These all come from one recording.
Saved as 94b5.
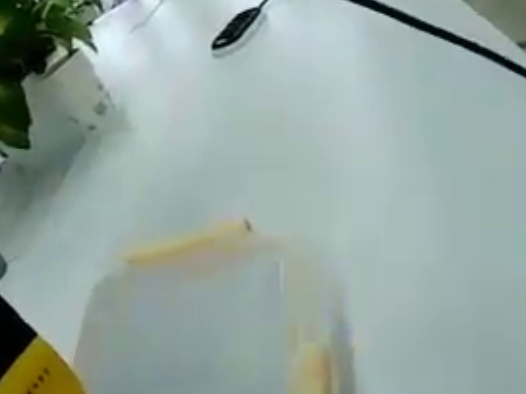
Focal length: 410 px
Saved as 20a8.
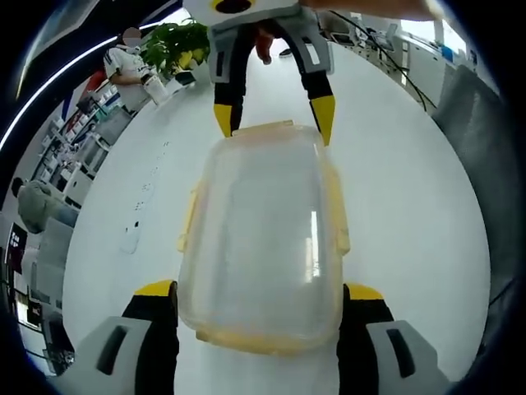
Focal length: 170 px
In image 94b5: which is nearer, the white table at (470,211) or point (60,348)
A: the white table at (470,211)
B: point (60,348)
A: the white table at (470,211)
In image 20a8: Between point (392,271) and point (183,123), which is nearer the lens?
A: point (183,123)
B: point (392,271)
B: point (392,271)
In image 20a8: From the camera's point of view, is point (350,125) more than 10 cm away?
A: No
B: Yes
B: Yes
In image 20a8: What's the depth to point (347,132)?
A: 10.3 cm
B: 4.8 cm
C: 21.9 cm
C: 21.9 cm
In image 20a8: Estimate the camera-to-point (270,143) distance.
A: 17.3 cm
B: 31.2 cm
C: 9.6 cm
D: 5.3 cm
A: 17.3 cm
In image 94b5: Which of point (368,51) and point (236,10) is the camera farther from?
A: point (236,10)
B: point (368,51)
A: point (236,10)
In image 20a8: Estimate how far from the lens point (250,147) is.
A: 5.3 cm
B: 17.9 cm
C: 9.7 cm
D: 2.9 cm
B: 17.9 cm
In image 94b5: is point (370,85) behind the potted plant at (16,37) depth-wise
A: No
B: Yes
A: No
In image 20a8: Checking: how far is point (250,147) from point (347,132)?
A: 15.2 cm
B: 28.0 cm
A: 15.2 cm
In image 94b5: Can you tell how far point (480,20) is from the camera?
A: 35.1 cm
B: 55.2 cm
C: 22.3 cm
A: 35.1 cm
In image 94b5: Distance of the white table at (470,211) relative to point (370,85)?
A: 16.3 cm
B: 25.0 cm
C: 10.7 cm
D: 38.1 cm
A: 16.3 cm
